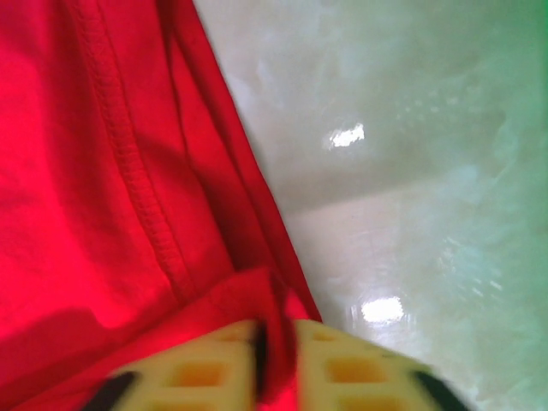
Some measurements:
est. distance the cloth @ (93,198) to the surface at (24,172) - 25 mm
the cloth @ (93,198) depth estimate - 107 mm
depth margin the surface at (162,315) over the surface at (270,359) - 34 mm
Distance (the surface at (400,121), the surface at (270,359)) - 82 mm
depth reading for the surface at (378,52) - 102 mm
the surface at (527,133) z distance from camera - 108 mm
the surface at (24,172) distance from lens - 108 mm
